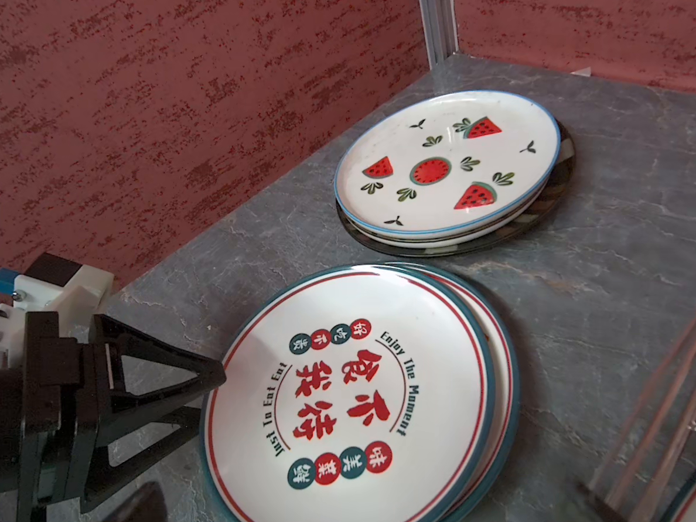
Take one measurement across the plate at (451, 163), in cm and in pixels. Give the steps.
Physical size ≈ 20.3 cm
Edge pixels: (338, 202), (558, 129)
Size in the image = sqrt((558 - 338)^2 + (202 - 129)^2) = 232 px
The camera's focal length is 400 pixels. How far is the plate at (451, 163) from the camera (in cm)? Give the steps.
Depth = focal length * physical size / size in the image = 400 * 20.3 / 232 = 35.0 cm
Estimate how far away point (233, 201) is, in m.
0.570
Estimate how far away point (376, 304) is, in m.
0.313
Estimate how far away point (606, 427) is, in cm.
22.9
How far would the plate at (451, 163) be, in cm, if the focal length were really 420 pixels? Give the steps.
Depth = focal length * physical size / size in the image = 420 * 20.3 / 232 = 36.8 cm
